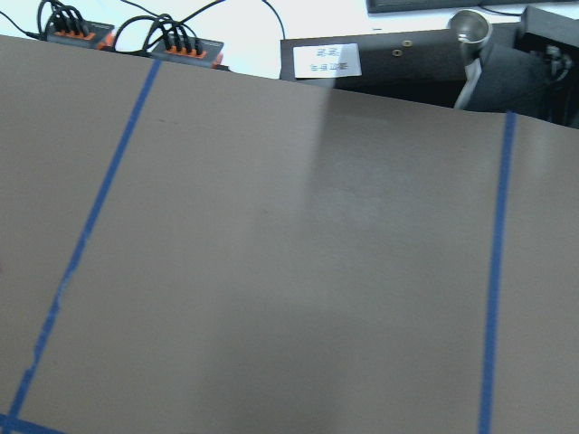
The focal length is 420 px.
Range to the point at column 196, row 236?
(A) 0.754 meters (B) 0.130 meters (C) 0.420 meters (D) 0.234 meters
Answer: (C) 0.420 meters
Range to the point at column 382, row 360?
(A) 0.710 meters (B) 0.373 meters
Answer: (B) 0.373 meters
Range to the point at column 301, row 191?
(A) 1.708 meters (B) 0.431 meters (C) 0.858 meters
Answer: (B) 0.431 meters
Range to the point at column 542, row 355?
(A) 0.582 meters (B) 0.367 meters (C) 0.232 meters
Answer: (B) 0.367 meters
